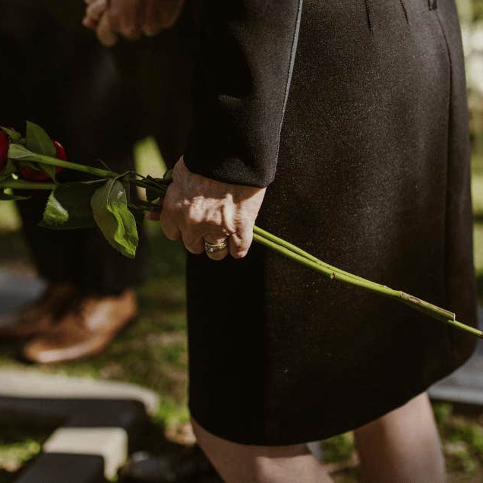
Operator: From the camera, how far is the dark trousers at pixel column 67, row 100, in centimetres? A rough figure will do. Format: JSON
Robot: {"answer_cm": 231}
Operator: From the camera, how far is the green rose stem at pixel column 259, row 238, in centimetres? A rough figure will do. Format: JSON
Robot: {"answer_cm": 137}
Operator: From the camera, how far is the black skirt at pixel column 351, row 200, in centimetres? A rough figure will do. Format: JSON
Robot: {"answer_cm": 141}
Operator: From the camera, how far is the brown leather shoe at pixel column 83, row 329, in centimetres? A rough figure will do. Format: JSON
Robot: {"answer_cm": 240}
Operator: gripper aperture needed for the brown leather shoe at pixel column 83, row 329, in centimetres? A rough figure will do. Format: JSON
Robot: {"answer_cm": 10}
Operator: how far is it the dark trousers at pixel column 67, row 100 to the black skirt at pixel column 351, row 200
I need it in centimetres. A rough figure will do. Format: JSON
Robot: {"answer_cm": 100}
